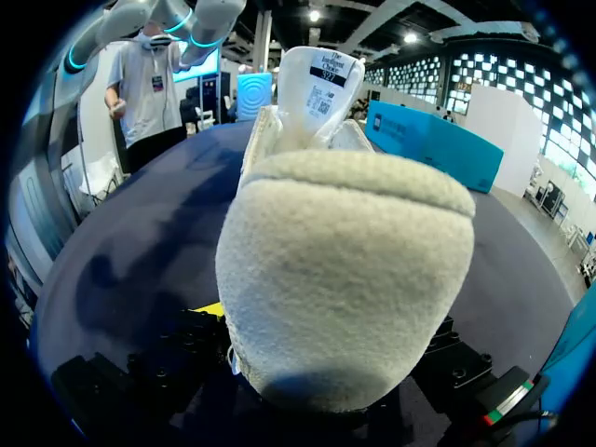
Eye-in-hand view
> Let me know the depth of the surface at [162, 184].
26.5 cm.
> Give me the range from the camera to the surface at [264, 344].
4.9 cm.
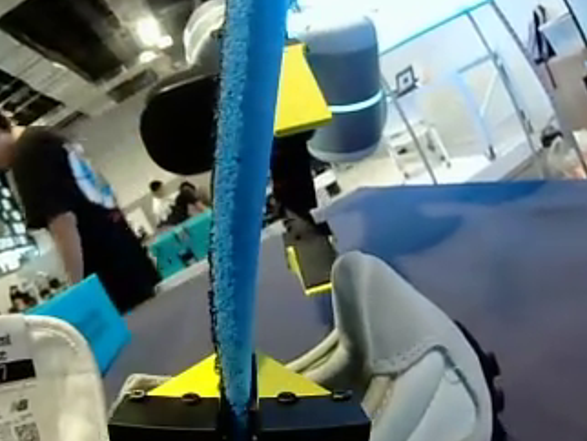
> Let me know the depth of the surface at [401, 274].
39.4 cm.
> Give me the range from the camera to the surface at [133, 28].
589.3 cm.
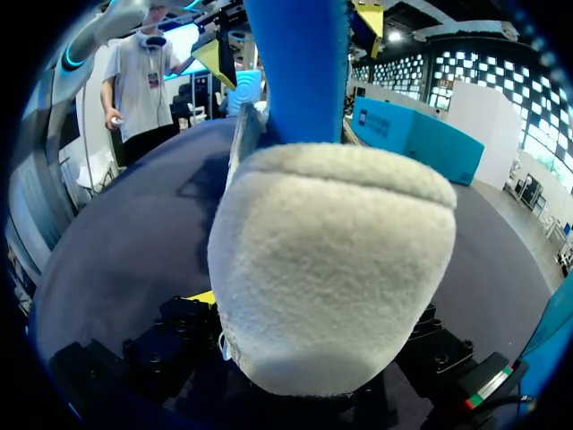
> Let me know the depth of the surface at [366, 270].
4.0 cm.
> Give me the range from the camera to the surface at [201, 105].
334.4 cm.
